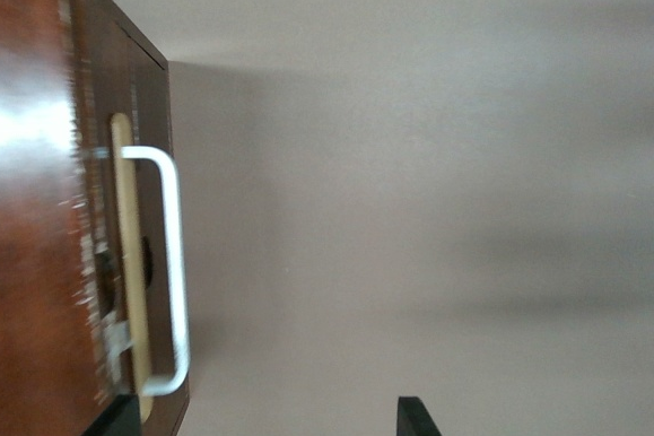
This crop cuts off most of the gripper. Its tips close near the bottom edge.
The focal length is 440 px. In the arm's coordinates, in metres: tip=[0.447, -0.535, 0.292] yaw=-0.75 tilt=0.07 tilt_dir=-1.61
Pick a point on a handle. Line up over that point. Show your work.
Handle: at (158, 385)
Going straight down, the gripper lands at: (273, 275)
Error right in the picture ≈ -0.078 m
Error up in the picture ≈ -0.044 m
Picture right, in the arm's axes = (cos(yaw), sin(yaw)) = (cos(-0.75), sin(-0.75)) = (0.732, -0.682)
Picture up, in the arm's axes = (-sin(yaw), cos(yaw)) = (0.682, 0.732)
Move = error right × picture right + error up × picture up = -0.078 × (0.732, -0.682) + (-0.044) × (0.682, 0.732) = (-0.087, 0.021) m
Goal = tip + move = (0.447, -0.535) + (-0.087, 0.021) = (0.360, -0.514) m
Length of the move = √((-0.087)² + 0.021²) = 0.089 m
Lined up to begin with (within 0.02 m)? 0.089 ≥ 0.02, so no
